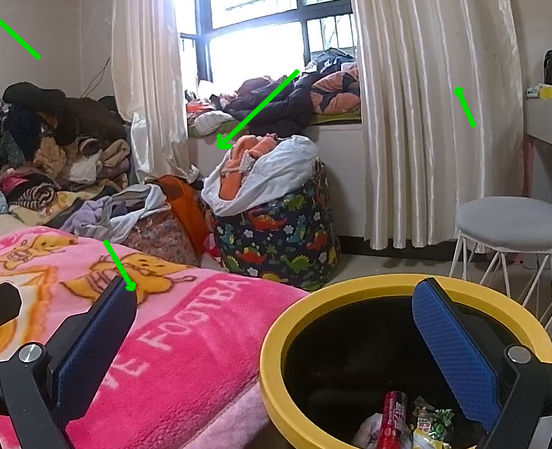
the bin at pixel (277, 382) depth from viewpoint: 9.9 in
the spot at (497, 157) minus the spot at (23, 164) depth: -12.6 in
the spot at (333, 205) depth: 65.2 in
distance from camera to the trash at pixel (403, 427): 14.6 in
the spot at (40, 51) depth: 77.1 in
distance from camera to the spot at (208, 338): 14.4 in
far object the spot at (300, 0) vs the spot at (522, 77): the spot at (300, 0)
